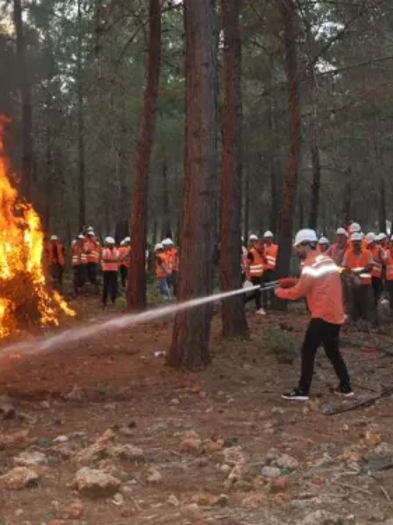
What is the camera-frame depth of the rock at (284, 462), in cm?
566.4
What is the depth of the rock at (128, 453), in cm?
598.0
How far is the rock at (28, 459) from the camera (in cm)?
598.8
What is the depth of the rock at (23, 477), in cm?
537.1
